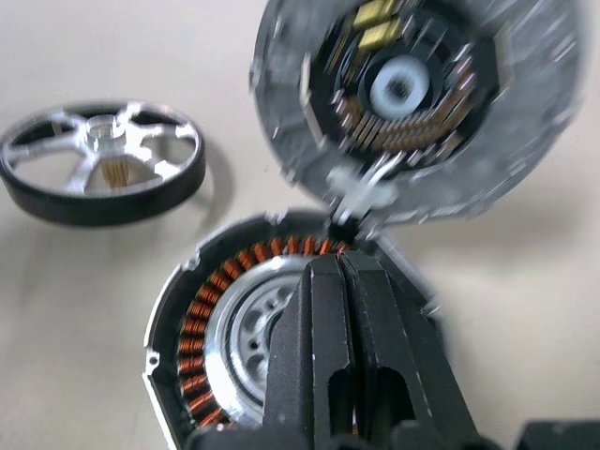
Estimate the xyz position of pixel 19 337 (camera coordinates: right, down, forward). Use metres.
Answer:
(-0.110, 0.045, 0.144)

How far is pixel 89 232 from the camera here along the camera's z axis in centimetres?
17.3

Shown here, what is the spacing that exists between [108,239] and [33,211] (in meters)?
0.033

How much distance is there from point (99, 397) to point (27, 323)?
46 millimetres

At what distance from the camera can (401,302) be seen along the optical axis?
7.4 centimetres

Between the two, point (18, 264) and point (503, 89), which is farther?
point (18, 264)

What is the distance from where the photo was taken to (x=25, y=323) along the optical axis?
0.147m

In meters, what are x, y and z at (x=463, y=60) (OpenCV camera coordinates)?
(0.048, -0.047, 0.107)

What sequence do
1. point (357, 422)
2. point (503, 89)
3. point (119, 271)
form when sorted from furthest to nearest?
point (119, 271), point (503, 89), point (357, 422)

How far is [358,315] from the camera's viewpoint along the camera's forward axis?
0.072 metres

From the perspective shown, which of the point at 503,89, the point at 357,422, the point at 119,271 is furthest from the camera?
the point at 119,271

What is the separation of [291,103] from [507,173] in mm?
73

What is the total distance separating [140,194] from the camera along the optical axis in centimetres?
14.8

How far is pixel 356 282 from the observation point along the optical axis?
0.078m

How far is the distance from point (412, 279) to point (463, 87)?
0.210 ft

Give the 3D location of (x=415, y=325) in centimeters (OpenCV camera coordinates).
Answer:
(2.2, 1.9, 6.9)

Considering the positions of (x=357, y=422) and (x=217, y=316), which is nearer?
(x=357, y=422)

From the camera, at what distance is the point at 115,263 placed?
163mm

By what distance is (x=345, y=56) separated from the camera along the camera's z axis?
4.61 inches

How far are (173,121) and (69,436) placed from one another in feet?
0.476

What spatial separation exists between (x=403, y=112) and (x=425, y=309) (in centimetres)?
6.6

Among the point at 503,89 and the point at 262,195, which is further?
the point at 262,195

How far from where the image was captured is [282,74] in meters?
0.122
